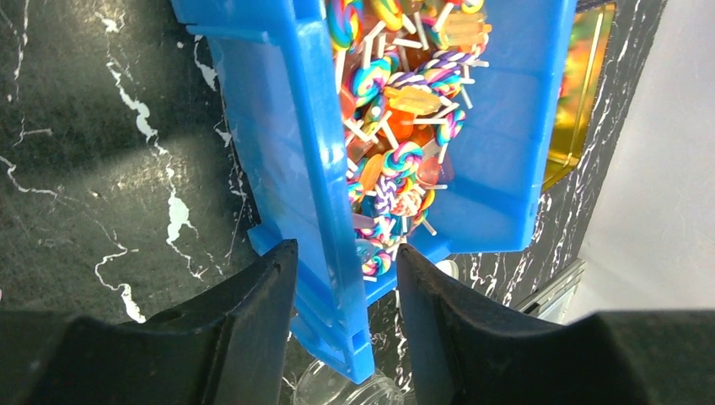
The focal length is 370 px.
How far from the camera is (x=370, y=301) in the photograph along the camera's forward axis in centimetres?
25.6

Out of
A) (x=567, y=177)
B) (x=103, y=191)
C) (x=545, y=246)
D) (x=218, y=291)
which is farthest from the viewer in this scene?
(x=545, y=246)

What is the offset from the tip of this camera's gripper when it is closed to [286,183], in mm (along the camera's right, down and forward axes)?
(-27, -28, 15)

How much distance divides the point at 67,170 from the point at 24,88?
0.037 m

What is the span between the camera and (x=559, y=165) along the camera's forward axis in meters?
0.399

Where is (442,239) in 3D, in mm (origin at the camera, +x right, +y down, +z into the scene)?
(73, 26, 291)

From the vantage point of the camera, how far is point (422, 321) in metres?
0.094

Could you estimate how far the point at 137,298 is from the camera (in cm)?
20.8

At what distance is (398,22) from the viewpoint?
6.16 inches

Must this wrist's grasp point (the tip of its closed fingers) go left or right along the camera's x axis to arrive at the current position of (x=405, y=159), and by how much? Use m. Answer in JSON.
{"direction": "right", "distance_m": 0.036}

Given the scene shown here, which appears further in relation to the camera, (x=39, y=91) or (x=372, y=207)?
(x=372, y=207)

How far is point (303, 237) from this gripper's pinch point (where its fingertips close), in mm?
33

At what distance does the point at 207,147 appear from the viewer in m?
0.201

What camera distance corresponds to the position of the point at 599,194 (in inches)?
27.99

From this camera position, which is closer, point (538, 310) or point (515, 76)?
point (515, 76)

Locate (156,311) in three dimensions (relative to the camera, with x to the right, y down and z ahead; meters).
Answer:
(-0.117, 0.064, 0.218)

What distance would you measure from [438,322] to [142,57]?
173 millimetres

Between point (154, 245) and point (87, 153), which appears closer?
point (87, 153)

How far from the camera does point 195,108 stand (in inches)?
7.43

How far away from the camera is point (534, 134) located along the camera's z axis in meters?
0.202

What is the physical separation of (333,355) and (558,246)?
603mm

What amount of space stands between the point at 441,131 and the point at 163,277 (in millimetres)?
187

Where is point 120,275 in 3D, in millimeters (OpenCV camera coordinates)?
(-126, 38, 198)

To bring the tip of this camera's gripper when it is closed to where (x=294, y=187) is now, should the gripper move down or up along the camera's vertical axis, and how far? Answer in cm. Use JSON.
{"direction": "up", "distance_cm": 2.6}

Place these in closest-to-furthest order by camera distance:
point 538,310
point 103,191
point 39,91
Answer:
point 39,91
point 103,191
point 538,310

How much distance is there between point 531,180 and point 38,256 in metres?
0.263

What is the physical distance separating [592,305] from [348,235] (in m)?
0.893
